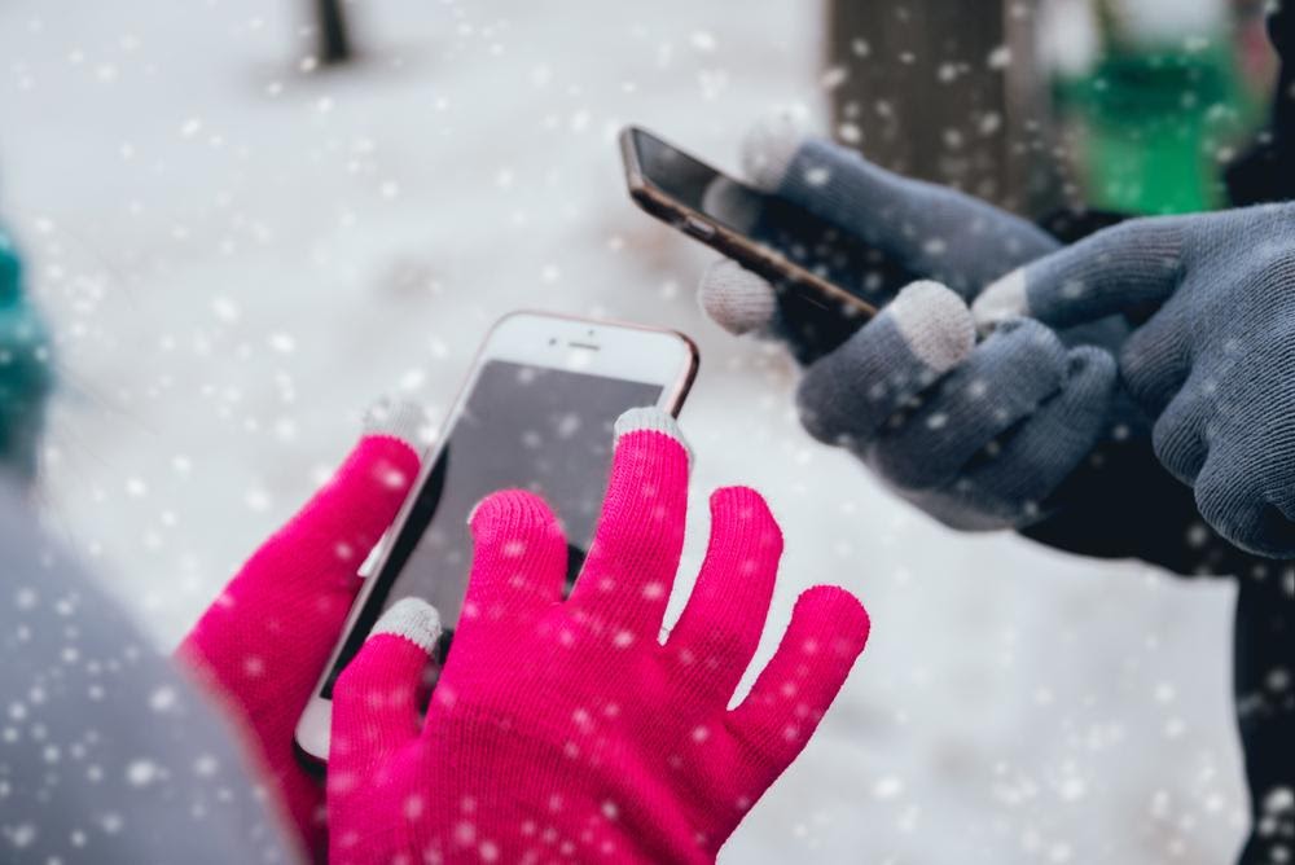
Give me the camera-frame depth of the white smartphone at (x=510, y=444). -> The camera is 370 millimeters from the white smartphone at (x=510, y=444).
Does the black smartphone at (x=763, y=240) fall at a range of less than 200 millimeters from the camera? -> No
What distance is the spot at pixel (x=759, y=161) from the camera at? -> Estimated at 378 millimeters.
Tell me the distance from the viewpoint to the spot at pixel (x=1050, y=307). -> About 342 millimeters from the camera.
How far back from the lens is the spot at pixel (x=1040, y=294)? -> I'd say 344 millimeters.
